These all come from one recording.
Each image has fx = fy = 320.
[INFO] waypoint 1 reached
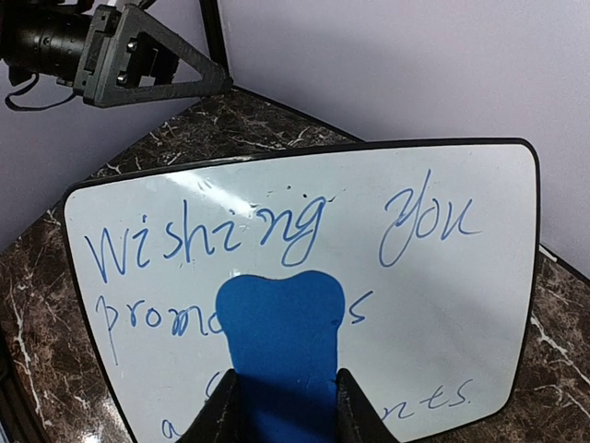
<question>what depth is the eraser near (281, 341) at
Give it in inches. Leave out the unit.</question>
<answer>3.4</answer>
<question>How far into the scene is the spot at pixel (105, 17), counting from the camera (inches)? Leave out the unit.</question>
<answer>5.8</answer>
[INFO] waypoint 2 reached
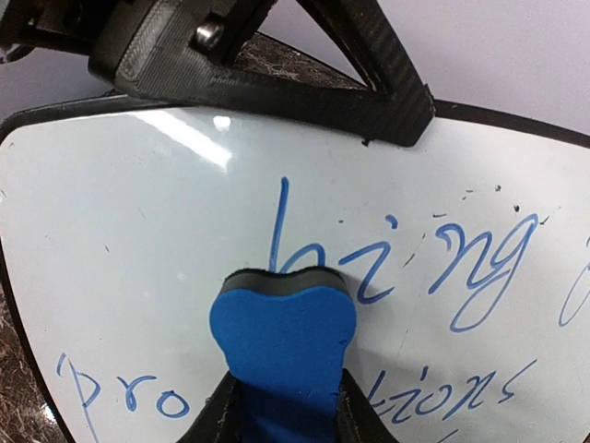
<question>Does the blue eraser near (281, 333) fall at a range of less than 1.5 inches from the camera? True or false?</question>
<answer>false</answer>
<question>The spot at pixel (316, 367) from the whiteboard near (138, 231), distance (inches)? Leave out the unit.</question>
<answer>2.6</answer>
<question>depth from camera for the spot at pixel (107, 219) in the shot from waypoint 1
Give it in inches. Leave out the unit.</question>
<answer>8.6</answer>
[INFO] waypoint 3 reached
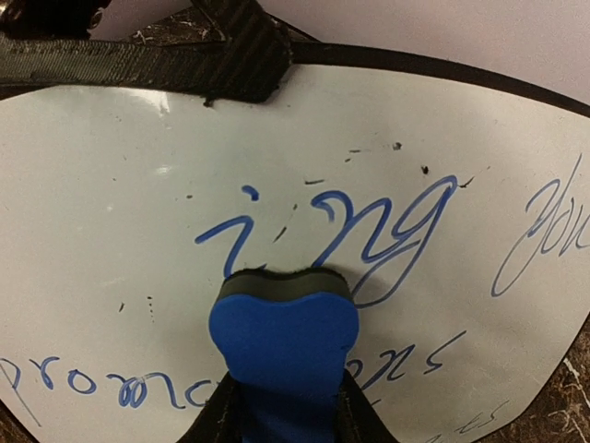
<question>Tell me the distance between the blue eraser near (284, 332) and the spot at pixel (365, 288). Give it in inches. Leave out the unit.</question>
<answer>1.5</answer>
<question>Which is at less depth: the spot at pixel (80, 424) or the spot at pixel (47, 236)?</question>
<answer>spot at pixel (47, 236)</answer>
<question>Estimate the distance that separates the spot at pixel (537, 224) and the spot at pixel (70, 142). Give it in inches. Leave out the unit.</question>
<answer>6.7</answer>
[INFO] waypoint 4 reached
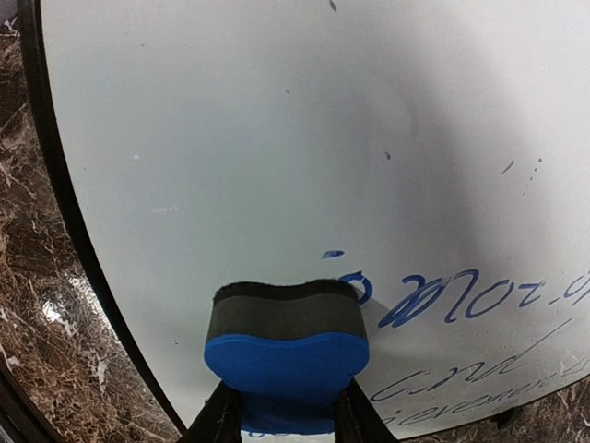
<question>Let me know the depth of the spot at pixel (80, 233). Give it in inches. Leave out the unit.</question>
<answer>2.6</answer>
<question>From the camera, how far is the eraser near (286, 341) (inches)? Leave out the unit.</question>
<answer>2.8</answer>
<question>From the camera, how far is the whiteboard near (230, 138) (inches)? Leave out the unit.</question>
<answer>2.2</answer>
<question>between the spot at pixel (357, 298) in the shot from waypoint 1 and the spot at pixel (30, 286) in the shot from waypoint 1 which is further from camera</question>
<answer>spot at pixel (30, 286) in the shot from waypoint 1</answer>
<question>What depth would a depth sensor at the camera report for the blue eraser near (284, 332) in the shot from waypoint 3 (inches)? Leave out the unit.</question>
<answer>3.0</answer>
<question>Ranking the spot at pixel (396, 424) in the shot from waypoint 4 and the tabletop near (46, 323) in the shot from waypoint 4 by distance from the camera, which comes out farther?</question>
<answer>tabletop near (46, 323) in the shot from waypoint 4</answer>
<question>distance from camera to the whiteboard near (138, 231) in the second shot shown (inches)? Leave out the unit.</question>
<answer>3.5</answer>
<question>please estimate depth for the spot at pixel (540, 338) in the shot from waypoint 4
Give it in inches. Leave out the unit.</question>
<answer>4.6</answer>
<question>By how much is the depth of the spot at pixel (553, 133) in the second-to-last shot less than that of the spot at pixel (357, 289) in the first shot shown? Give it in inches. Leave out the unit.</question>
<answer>5.6</answer>
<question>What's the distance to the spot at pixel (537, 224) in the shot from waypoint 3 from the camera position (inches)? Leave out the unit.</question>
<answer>4.1</answer>
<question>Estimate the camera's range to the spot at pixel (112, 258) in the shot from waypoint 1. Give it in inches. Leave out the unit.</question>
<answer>8.7</answer>
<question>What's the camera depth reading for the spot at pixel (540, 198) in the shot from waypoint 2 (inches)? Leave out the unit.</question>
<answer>3.7</answer>
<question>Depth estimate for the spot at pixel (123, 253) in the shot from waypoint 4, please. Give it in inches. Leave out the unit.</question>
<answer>2.8</answer>
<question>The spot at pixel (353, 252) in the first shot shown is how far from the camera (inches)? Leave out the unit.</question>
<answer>9.0</answer>
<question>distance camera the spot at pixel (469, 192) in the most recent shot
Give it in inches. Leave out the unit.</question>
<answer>2.5</answer>
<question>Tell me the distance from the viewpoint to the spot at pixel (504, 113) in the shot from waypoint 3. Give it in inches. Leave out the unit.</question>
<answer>3.3</answer>
